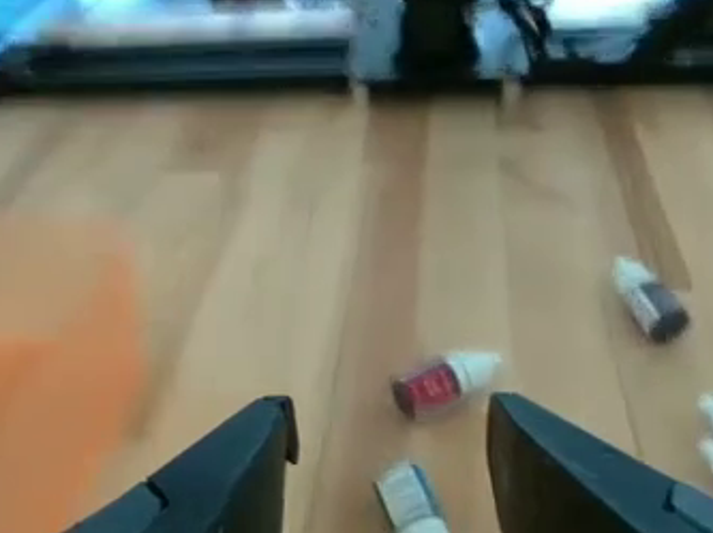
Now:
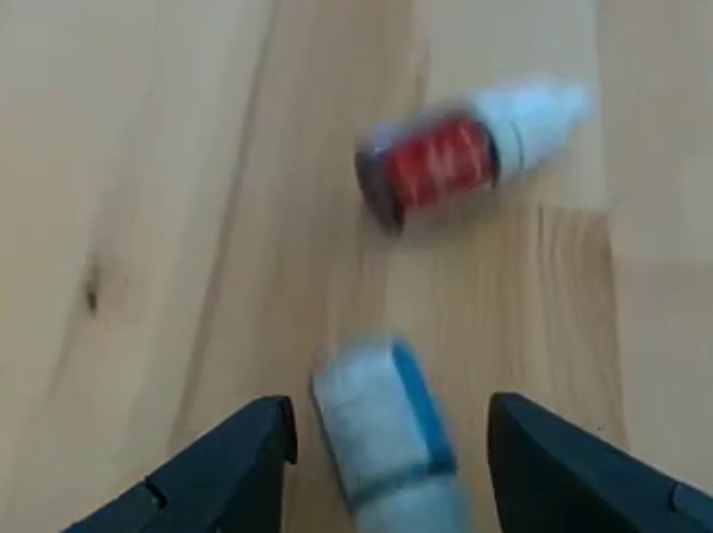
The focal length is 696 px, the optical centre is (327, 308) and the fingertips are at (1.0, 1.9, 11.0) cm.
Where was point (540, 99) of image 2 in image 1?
[479, 357]
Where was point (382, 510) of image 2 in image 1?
[409, 531]
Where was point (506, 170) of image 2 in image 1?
[463, 391]
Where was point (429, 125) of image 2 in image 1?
[426, 367]
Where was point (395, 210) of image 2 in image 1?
[411, 408]
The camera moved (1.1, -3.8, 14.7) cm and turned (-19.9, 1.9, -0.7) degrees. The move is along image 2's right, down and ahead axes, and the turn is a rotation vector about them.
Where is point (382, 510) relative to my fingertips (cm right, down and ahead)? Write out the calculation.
Same point in image 1: (409, 531)
Lens distortion: small
Corrected for the turn = (409, 531) rotated by (19.9, -1.9, 0.7) degrees = (381, 283)
Parallax in y = 283 - 510 = -227 px
Pixels from centre = 283 - 308 = -25 px
Depth = (focal length · move down - pixels from centre · move ahead) / parallax = (696 · (-3.8) - (-25) · 14.7) / (-227) = (-2644.8 - (-367.5)) / (-227) = -2277.3 / (-227) = 10.0 cm
Right of the camera = (x - centre x) · depth / focal length = (382 - 327) · 10.0 / 696 = 0.8 cm
Down from the camera = (y - centre y) · depth / focal length = (510 - 308) · 10.0 / 696 = 2.9 cm
From the fingertips = (right, down, depth) - fingertips = (0.8, 2.9, 10.0) - (1.0, 1.9, 11.0) = (-0.2, 1.0, -1.0) cm
Between the fingers? yes
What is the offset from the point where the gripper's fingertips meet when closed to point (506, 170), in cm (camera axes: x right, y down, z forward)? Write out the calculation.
Same point in image 1: (463, 391)
Lens distortion: small
Corrected for the turn = (463, 391) rotated by (19.9, -1.9, 0.7) degrees = (442, 148)
Parallax in x = 442 - 506 = -64 px
Pixels from centre = 442 - 327 = 115 px
Depth = (focal length · move right - pixels from centre · move ahead) / parallax = (696 · 1.1 - 115 · 14.7) / (-64) = (765.6 - 1690.5) / (-64) = -924.9 / (-64) = 14.5 cm
Right of the camera = (x - centre x) · depth / focal length = (506 - 327) · 14.5 / 696 = 3.7 cm
Down from the camera = (y - centre y) · depth / focal length = (170 - 308) · 14.5 / 696 = -2.9 cm
From the fingertips = (right, down, depth) - fingertips = (3.7, -2.9, 14.5) - (1.0, 1.9, 11.0) = (2.7, -4.8, 3.5) cm
Between the fingers? no
